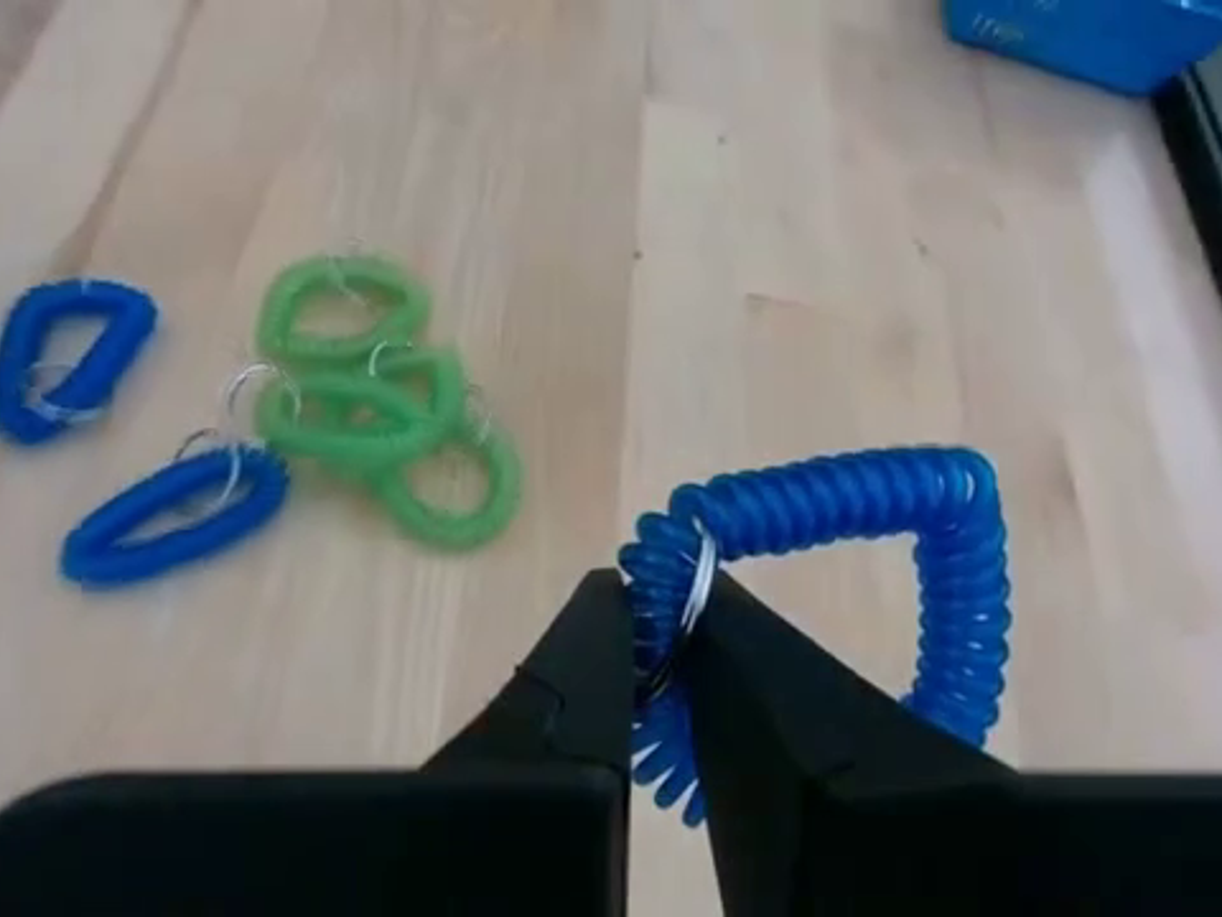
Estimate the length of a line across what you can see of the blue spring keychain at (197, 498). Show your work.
Actual size ≈ 3.0 cm
Edge pixels: (169, 467), (238, 542)
Size in the image = √((238 - 169)² + (542 - 467)²) = 102 px
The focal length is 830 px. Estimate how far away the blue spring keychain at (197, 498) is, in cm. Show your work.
Depth = focal length · actual size / size in the image = 830 · 3.0 / 102 = 24.4 cm
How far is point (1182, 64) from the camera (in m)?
0.439
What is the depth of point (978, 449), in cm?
32.3
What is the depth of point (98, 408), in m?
0.247
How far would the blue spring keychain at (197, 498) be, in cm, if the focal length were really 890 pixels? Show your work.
Depth = focal length · actual size / size in the image = 890 · 3.0 / 102 = 26.2 cm
